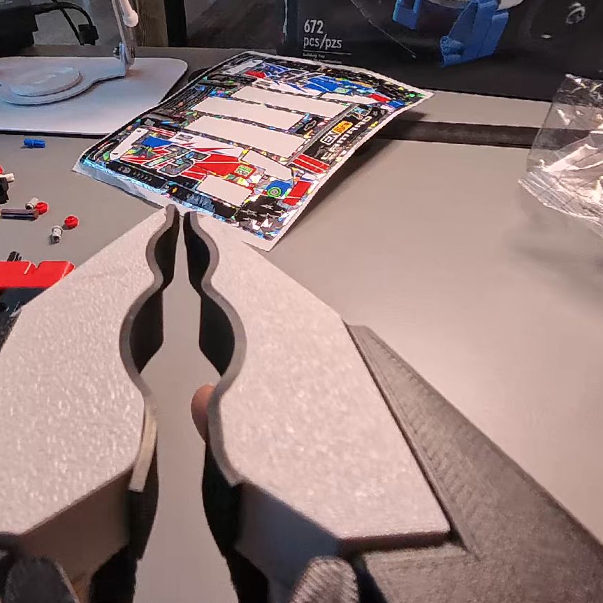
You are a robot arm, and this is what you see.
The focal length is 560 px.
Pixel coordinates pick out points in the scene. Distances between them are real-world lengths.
distance from point <600, 29> to point <128, 550> is roughly 41.3 cm
Between point <551, 247> and point <329, 528>, the more distant from the lens is point <551, 247>.
Point <128, 550> sits 17.2 cm from the camera.
The straight-line distance between point <329, 528> and point <551, 247> is 26.6 cm.
Point <600, 29> has a depth from the camera of 39.6 cm.
